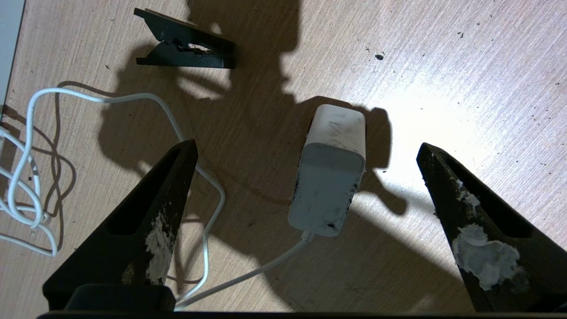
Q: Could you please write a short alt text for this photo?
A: A robot gripper's two dark jaws sit on either side of a white block with a cable attached.
Q: distance from camera to the point seen at 186,46 in m?
A: 0.193 meters
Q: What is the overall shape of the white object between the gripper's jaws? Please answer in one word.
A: Rectangular
Q: How far is the surface at 228,44 from me, looking through this camera in m?
A: 0.190 meters
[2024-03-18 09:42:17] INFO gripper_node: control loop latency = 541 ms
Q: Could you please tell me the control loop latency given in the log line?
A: The control loop latency in the log line is 541 ms.
Q: How far is the surface at 165,38 located from the point seen at 186,46 in m?
A: 0.015 meters
Q: Can you tell if the surface at 165,38 is closer to the camera than the surface at 300,239?
A: Yes
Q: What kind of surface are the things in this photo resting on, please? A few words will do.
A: A wood-grain surface
